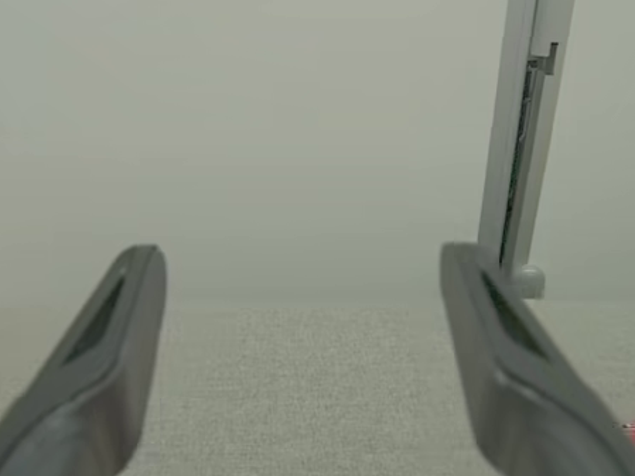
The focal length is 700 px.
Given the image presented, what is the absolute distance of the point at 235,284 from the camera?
32.16 inches

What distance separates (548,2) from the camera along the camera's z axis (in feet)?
2.322

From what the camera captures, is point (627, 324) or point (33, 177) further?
point (33, 177)

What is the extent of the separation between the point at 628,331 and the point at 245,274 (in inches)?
18.24

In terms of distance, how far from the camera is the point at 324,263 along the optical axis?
2.680 feet

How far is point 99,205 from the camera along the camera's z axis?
77.4 centimetres

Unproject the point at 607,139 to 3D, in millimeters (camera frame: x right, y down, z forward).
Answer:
(324, -109, 773)

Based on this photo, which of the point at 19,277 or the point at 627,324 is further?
the point at 19,277

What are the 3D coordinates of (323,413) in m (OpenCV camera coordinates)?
(0.003, 0.088, 0.361)

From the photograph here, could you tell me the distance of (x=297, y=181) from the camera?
77.3 centimetres

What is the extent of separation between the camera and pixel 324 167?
2.522ft

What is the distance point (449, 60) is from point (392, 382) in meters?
0.443

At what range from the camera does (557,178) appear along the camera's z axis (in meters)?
0.792

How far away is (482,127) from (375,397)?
462 mm

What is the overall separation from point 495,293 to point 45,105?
2.350 ft

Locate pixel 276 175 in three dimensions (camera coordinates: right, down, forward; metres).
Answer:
(-0.044, -0.067, 0.770)

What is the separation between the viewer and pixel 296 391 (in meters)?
0.378

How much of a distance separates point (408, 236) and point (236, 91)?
10.07 inches

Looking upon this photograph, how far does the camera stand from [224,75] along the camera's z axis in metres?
0.720

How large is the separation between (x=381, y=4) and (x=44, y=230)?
0.444 meters
